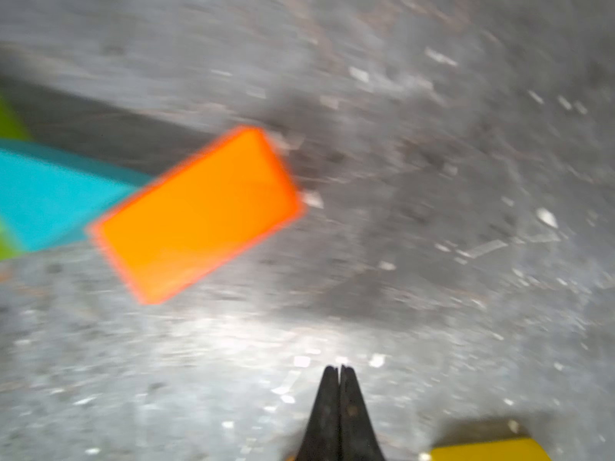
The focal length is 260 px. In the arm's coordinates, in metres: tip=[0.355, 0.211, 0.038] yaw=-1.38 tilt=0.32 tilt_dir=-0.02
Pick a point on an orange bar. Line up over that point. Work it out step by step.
Orange bar: pixel (224, 199)
Spot straight below the gripper: (343, 336)
Offset right in the picture ≈ -0.039 m
Offset up in the picture ≈ 0.062 m
Picture right, in the arm's axes = (cos(yaw), sin(yaw)) = (cos(-1.38), sin(-1.38)) = (0.190, -0.982)
Picture up, in the arm's axes = (-sin(yaw), cos(yaw)) = (0.982, 0.190)
Move = offset right × picture right + offset up × picture up = -0.039 × (0.190, -0.982) + 0.062 × (0.982, 0.190) = (0.053, 0.050) m
New position = tip + move = (0.355, 0.211) + (0.053, 0.050) = (0.408, 0.261) m
Distance to move = √(0.053² + 0.050²) = 0.073 m
Lined up before the move (within 0.02 m)? 0.073 ≥ 0.02, so no
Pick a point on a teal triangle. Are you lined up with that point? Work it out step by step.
Teal triangle: pixel (53, 189)
Spot straight below the gripper: (343, 336)
Offset right in the picture ≈ -0.088 m
Offset up in the picture ≈ 0.064 m
Picture right, in the arm's axes = (cos(yaw), sin(yaw)) = (cos(-1.38), sin(-1.38)) = (0.190, -0.982)
Picture up, in the arm's axes = (-sin(yaw), cos(yaw)) = (0.982, 0.190)
Move = offset right × picture right + offset up × picture up = -0.088 × (0.190, -0.982) + 0.064 × (0.982, 0.190) = (0.046, 0.099) m
New position = tip + move = (0.355, 0.211) + (0.046, 0.099) = (0.401, 0.310) m
Distance to move = √(0.046² + 0.099²) = 0.109 m
Lined up (within 0.02 m)? 0.109 ≥ 0.02, so no
